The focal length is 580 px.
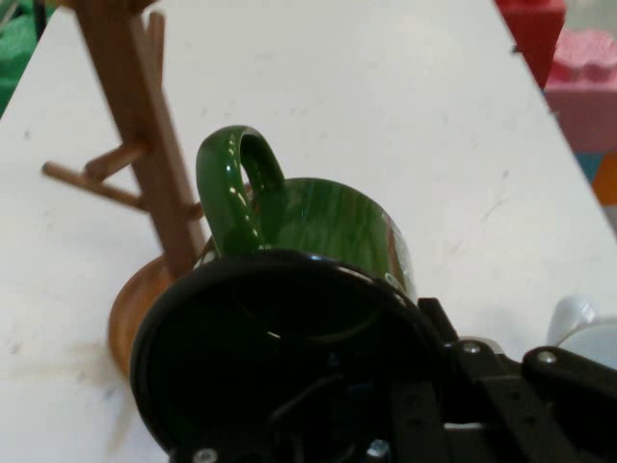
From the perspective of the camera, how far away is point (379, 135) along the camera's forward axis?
605mm

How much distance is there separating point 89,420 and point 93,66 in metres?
0.265

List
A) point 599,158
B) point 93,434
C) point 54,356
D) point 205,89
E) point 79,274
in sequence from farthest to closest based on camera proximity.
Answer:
point 599,158, point 205,89, point 79,274, point 54,356, point 93,434

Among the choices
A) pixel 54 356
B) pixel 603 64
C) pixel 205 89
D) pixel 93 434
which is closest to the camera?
pixel 93 434

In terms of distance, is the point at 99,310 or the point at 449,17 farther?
the point at 449,17

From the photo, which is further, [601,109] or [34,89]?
[601,109]

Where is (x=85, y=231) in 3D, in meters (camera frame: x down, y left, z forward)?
(0.000, 0.206, 0.540)

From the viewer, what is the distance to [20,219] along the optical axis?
554 mm

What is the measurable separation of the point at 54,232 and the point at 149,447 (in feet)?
0.783

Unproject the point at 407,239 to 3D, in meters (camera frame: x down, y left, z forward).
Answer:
(0.008, -0.086, 0.508)

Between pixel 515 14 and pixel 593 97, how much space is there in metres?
0.238

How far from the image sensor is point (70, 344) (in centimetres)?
45.7

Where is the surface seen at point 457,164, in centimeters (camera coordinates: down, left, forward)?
(-6.5, -14.4, 56.8)

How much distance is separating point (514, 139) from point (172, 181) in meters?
0.397

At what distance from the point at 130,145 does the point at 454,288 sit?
293 millimetres

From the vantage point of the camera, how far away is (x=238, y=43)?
2.436ft

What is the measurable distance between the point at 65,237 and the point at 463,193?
36.7cm

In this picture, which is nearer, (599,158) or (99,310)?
(99,310)

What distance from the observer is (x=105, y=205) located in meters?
0.561

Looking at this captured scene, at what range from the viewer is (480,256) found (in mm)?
491

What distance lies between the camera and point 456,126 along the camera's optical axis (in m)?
0.607

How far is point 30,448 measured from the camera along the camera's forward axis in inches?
15.85

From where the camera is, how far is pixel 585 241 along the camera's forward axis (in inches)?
19.48
